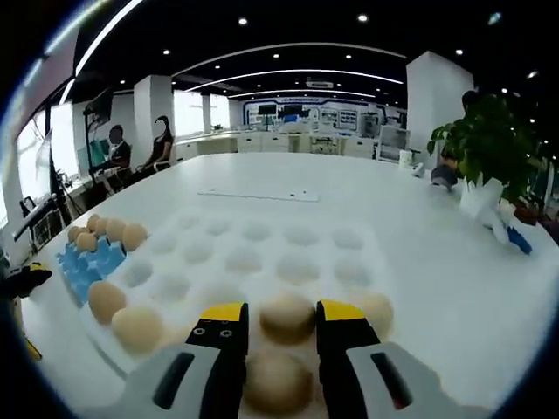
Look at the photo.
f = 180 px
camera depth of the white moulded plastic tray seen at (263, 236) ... 21.2 centimeters.
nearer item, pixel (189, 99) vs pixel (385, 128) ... Pixel (385, 128).
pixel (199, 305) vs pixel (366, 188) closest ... Pixel (199, 305).
